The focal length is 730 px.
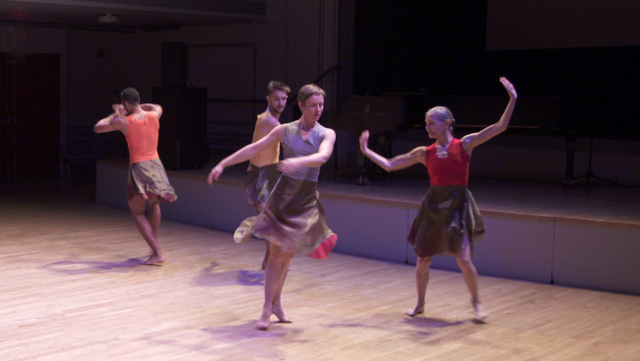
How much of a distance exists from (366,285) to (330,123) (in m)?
3.04

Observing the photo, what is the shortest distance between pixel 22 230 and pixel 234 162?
4.57 m

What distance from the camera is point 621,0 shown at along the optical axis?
9188 millimetres

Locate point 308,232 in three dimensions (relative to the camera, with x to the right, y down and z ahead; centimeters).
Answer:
(-6, 29, 406)

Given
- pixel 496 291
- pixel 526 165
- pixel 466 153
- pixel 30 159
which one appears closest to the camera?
pixel 466 153

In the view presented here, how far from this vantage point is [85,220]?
831 centimetres

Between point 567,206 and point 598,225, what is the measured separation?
853 millimetres

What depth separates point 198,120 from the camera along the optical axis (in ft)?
30.8

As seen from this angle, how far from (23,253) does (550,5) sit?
7.32 m

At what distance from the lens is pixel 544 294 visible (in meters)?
5.45

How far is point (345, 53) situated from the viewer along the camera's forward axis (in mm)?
10586

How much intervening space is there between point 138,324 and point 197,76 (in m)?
8.63

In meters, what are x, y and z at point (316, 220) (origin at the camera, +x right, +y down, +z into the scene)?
(-0.02, 0.22, 4.09)

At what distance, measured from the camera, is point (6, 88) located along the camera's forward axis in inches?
451

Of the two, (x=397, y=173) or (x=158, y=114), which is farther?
(x=397, y=173)

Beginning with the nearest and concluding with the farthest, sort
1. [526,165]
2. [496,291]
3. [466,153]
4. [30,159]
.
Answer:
1. [466,153]
2. [496,291]
3. [526,165]
4. [30,159]

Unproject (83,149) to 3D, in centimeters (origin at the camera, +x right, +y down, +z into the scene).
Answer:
(-414, -54, 1276)

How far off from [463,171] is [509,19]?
21.4 feet

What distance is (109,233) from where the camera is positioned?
7.59 metres

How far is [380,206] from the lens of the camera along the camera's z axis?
6633 millimetres

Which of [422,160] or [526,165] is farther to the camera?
[526,165]

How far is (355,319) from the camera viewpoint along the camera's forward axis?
4621 millimetres

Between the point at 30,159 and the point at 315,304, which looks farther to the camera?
the point at 30,159
